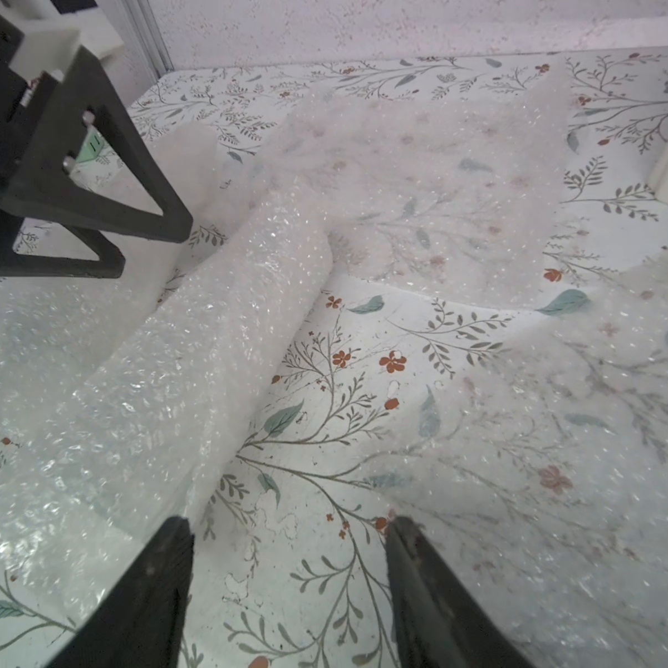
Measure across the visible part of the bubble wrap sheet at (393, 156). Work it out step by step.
Actual size ~ 31.4 cm
Endpoints: (277, 131), (560, 194)
Apparent size = sqrt((560 - 277)**2 + (194 - 131)**2) = 290 px
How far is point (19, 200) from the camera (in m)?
0.141
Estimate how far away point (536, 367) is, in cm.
23.4
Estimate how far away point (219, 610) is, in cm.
20.0
